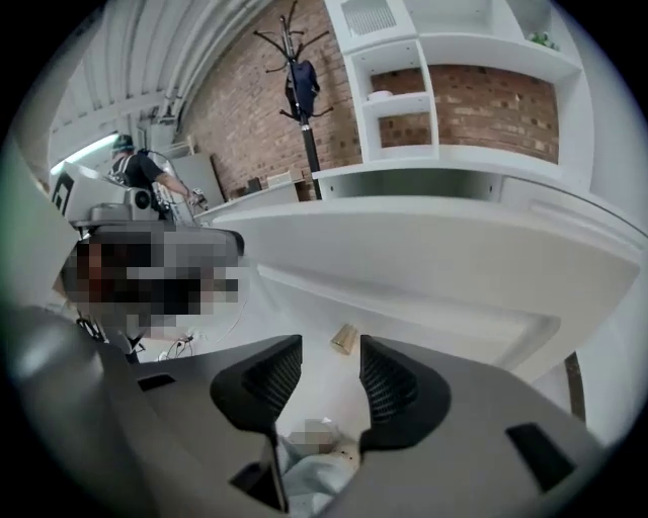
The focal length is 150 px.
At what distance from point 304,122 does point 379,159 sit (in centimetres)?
40.5

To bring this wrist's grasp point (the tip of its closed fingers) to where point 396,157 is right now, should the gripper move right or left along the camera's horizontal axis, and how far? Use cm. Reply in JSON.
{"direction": "right", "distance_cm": 36.6}

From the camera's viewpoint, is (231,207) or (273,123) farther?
(273,123)

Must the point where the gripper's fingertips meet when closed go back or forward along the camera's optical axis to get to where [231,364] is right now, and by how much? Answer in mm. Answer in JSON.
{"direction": "back", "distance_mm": 57}

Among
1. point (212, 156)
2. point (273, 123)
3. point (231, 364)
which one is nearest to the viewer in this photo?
point (231, 364)

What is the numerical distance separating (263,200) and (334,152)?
22.17 inches

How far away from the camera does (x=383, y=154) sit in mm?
683

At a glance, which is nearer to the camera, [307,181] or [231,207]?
[231,207]

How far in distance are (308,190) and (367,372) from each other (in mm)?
1273

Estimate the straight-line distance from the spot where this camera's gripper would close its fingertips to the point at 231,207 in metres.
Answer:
0.872

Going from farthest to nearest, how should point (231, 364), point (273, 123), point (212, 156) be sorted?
point (212, 156), point (273, 123), point (231, 364)

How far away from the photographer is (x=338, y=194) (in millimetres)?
431

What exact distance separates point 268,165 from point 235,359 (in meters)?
1.574

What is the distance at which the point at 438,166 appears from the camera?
208mm

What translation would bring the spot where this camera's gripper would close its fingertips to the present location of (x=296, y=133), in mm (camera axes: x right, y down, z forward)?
(-213, -1003, 833)

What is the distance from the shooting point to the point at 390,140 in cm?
68.8

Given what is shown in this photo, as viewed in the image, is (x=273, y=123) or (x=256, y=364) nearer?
(x=256, y=364)

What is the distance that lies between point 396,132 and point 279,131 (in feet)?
2.908

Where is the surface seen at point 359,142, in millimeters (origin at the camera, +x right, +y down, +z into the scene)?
(206, -716, 782)

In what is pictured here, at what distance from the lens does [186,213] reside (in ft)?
4.686

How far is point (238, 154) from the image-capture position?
1.353m

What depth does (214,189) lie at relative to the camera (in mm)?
1742

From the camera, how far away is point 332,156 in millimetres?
919

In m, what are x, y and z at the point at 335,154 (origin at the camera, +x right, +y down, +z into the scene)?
(0.065, -0.708, 0.901)

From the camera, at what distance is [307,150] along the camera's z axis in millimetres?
654

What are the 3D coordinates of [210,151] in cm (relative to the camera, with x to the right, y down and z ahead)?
(-162.9, -154.8, 159.0)
